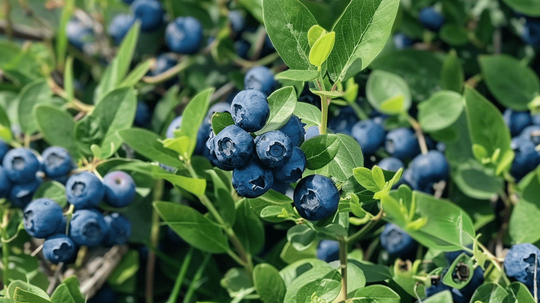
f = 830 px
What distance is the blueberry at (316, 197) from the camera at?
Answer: roughly 23.0 centimetres
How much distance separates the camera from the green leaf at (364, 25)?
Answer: roughly 24.5 centimetres
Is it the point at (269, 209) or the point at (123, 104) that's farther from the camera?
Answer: the point at (123, 104)
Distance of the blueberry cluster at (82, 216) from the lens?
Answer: roughly 28.8 centimetres
